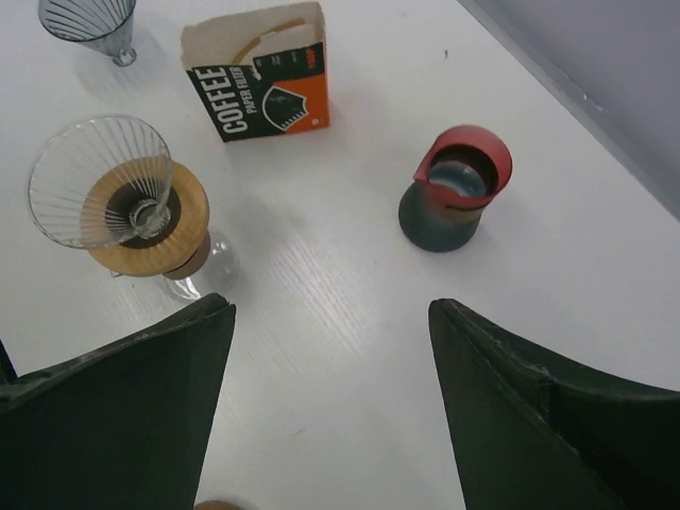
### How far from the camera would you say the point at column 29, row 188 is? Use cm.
Approximately 26.3 cm.

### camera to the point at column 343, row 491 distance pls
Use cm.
Approximately 39.8 cm.

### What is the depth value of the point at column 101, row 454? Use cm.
Maybe 6.7 cm.

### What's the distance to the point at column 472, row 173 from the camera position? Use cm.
Estimated at 38.3 cm.

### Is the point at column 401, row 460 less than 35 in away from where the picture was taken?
Yes.

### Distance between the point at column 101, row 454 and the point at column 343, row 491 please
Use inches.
Approximately 15.2 in.

